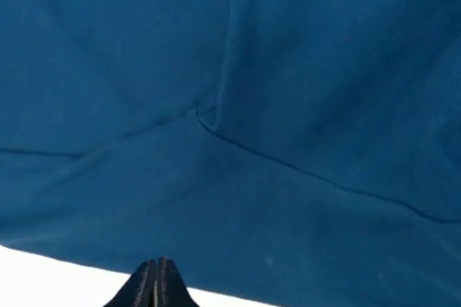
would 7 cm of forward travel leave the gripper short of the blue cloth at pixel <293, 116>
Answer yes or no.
Yes.
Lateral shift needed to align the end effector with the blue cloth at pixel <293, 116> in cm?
6.4 right
